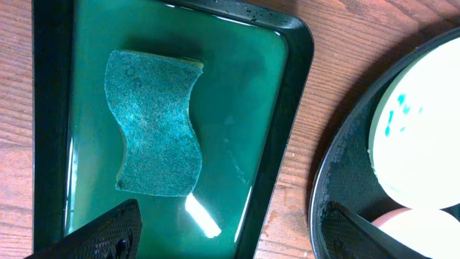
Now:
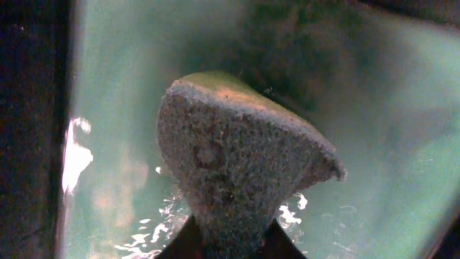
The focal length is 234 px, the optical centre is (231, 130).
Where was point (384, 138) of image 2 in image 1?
[232, 74]
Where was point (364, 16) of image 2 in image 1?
[210, 18]
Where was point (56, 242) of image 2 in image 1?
[68, 146]
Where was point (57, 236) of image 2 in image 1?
[69, 143]
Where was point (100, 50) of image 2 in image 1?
[89, 39]
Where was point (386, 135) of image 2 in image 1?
[233, 73]
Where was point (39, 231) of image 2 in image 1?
[60, 135]
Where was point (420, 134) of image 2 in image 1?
[248, 72]
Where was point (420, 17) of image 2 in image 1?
[234, 18]
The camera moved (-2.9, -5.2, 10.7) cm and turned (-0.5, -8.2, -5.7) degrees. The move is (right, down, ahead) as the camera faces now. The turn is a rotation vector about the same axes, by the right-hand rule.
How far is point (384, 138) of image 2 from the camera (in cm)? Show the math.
Match in image 1: (232, 74)
Lens distortion: small
Without the rotation = (232, 74) rotated by (0.5, 8.2, 5.7) degrees = (272, 73)
Parallax in x = 272 - 384 = -112 px
Pixels from centre = 272 - 231 = 41 px
Depth = (focal length * move right - pixels from centre * move ahead) / parallax = (234 * (-2.9) - 41 * 10.7) / (-112) = (-678.6 - 438.7) / (-112) = -1117.3 / (-112) = 10.0 cm
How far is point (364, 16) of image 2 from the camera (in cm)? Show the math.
Match in image 1: (210, 18)
Lens distortion: small
Without the rotation = (210, 18) rotated by (0.5, 8.2, 5.7) degrees = (255, 16)
Parallax in x = 255 - 364 = -109 px
Pixels from centre = 255 - 231 = 24 px
Depth = (focal length * move right - pixels from centre * move ahead) / parallax = (234 * (-2.9) - 24 * 10.7) / (-109) = (-678.6 - 256.8) / (-109) = -935.4 / (-109) = 8.6 cm
